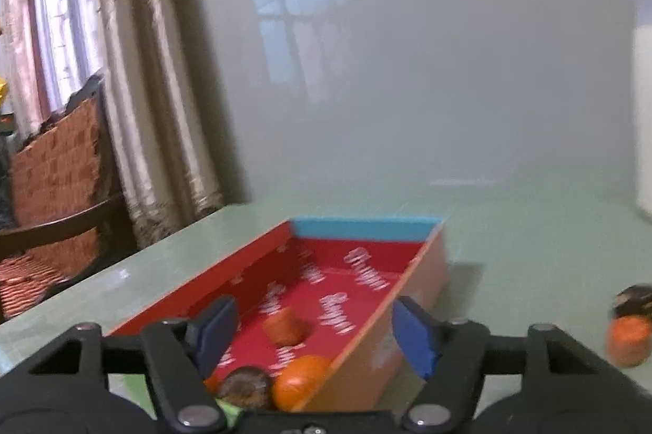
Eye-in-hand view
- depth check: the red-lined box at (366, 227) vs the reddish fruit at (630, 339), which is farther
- the red-lined box
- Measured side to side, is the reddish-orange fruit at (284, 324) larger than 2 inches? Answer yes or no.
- no
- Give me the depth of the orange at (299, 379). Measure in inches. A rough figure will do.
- 8 inches
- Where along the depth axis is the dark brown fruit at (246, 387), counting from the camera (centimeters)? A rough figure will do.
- 21 centimeters
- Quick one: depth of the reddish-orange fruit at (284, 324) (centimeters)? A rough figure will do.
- 29 centimeters
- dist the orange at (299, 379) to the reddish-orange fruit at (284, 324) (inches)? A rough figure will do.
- 4 inches
